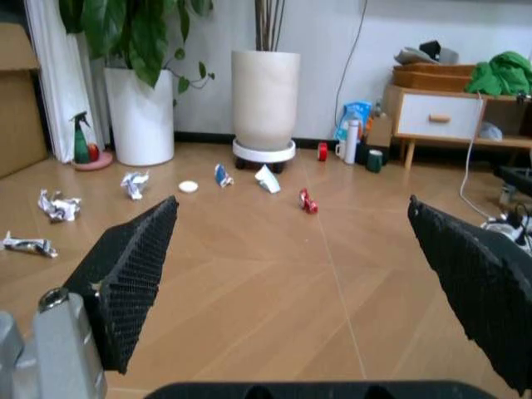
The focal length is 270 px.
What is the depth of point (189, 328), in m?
0.687
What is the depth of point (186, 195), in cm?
130.7
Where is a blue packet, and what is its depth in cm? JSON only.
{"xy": [359, 110], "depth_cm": 185.4}
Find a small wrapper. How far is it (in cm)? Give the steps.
Pixel: (134, 180)
Edges: (122, 179), (144, 187)
Span in the image = sqrt((144 - 122)**2 + (187 - 179)**2) = 23 px
Physical span ~ 10.4 cm
Distance = focal length * physical span / span in the image = 270 * 10.4 / 23 = 122.1 cm
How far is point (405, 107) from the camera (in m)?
1.656
